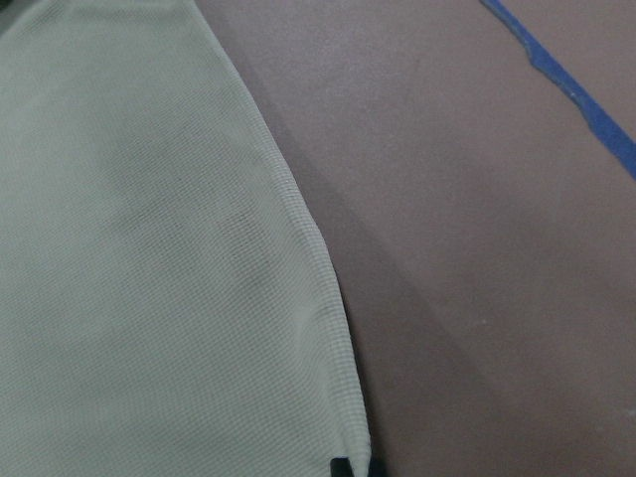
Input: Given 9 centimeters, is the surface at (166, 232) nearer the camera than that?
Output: no
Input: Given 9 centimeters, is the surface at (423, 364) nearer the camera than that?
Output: no
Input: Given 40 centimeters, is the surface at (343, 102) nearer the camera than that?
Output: yes
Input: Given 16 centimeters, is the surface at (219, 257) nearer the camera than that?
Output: no
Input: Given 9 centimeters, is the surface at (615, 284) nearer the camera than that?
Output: no
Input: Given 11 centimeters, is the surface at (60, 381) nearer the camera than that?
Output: no
